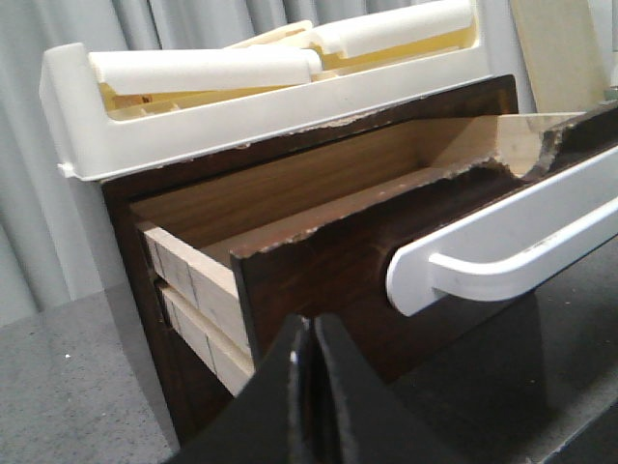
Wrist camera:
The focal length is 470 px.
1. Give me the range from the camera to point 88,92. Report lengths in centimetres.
25.7
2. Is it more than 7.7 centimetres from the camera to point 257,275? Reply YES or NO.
YES.
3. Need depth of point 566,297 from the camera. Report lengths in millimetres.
447
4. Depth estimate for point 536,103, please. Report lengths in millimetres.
1213
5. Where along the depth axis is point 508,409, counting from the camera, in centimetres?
32.7
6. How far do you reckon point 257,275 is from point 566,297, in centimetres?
39.1
